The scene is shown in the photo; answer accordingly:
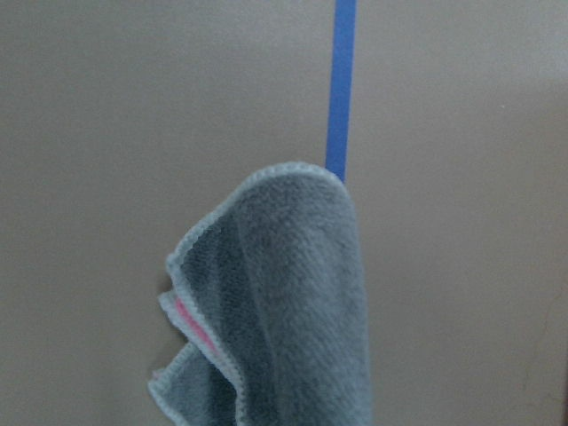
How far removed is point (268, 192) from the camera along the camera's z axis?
0.156 meters

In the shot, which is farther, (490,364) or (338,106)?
(490,364)

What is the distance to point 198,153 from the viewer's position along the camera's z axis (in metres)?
0.177

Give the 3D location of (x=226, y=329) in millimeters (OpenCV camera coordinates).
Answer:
(-24, 49, 171)

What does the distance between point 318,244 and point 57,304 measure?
0.368 feet

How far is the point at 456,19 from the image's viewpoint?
196 millimetres

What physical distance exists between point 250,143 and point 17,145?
0.093 metres

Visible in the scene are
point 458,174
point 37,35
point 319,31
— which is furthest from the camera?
point 458,174

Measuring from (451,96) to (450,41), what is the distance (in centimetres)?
2.6

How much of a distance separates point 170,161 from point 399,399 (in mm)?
162

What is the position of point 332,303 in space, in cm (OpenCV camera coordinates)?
(1.7, 3.3, 14.9)

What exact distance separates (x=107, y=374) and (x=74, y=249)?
0.056 meters

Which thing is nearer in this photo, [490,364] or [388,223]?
[388,223]

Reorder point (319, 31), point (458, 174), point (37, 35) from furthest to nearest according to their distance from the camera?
point (458, 174)
point (319, 31)
point (37, 35)

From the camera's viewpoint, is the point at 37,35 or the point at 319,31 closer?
the point at 37,35

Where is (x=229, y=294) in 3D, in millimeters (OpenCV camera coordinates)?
(-23, 34, 170)

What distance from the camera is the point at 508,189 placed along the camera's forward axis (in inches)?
8.30

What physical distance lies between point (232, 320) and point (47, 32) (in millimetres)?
137

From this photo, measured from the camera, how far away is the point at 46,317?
17.0 centimetres

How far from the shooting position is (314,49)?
183 mm

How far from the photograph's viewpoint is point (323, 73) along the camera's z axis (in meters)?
0.185

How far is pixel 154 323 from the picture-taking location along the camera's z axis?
0.590 feet

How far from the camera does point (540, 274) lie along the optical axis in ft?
0.721
